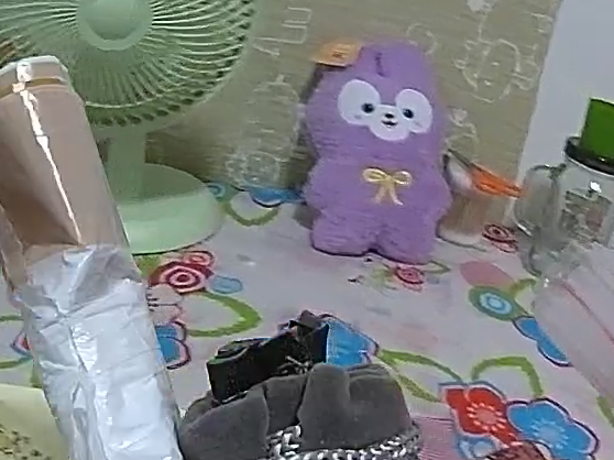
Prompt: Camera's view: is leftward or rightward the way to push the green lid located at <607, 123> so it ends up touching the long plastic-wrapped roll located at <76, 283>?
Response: leftward

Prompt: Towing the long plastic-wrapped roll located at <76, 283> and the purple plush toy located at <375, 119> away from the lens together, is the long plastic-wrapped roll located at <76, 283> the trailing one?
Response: yes

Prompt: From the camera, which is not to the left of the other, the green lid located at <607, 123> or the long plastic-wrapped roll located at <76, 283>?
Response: the green lid

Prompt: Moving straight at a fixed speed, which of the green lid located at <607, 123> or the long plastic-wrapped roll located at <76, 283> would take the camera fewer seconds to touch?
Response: the long plastic-wrapped roll

